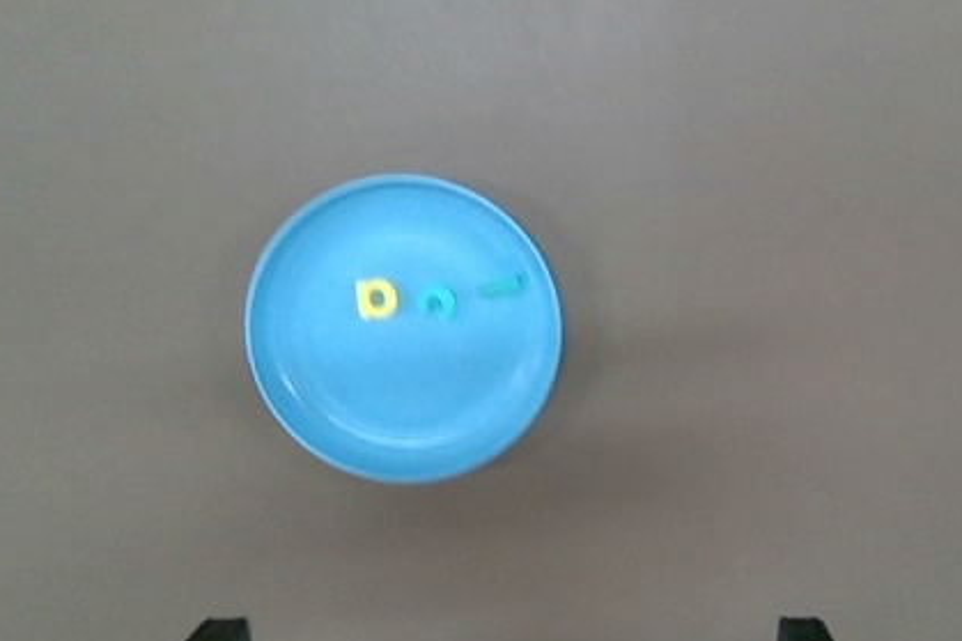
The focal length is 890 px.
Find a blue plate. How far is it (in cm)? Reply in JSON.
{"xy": [400, 306], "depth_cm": 57.8}
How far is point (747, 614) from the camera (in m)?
0.643
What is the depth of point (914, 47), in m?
0.580
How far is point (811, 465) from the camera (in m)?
0.627
